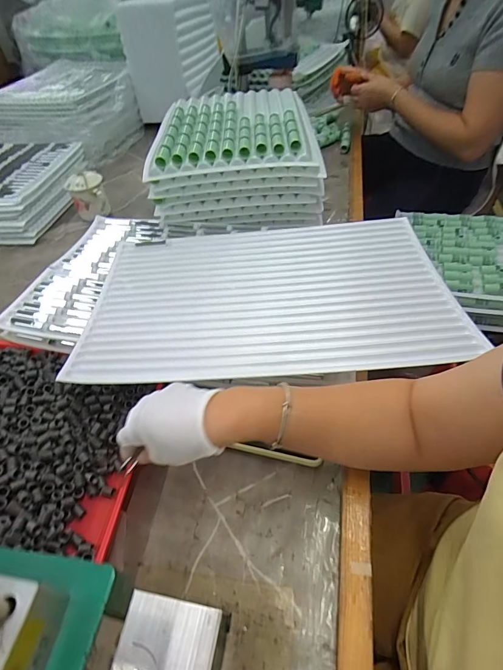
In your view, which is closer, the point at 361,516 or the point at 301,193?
the point at 361,516

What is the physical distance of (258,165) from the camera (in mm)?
633

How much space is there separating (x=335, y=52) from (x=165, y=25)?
645 millimetres

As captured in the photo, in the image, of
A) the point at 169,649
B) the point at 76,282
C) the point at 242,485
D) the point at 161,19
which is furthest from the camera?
the point at 161,19

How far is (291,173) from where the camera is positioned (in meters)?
0.642

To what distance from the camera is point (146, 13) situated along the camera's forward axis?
0.991 m

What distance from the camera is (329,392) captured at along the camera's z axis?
37.1 cm

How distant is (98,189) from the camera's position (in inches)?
32.93

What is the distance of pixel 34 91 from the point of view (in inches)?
41.47

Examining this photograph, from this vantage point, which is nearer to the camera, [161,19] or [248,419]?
[248,419]

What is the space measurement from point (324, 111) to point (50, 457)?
1.278m

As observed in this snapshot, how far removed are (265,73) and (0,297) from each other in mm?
979

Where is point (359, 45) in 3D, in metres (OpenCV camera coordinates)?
(0.431, -1.158, 1.478)

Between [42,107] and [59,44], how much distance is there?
1.566ft

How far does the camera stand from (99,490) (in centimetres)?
43.4

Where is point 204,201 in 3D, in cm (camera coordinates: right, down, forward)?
(-8.7, -24.7, 68.1)

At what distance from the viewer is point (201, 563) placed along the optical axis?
387 millimetres

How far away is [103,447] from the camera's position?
45.6cm

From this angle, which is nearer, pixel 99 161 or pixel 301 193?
pixel 301 193

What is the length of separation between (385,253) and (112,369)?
43.4cm

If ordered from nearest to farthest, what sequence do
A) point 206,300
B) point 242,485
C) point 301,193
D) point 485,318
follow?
point 242,485, point 206,300, point 301,193, point 485,318

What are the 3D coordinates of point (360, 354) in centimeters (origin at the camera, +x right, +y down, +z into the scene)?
(12.8, 2.2, 43.3)

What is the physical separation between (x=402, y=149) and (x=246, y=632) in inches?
44.77
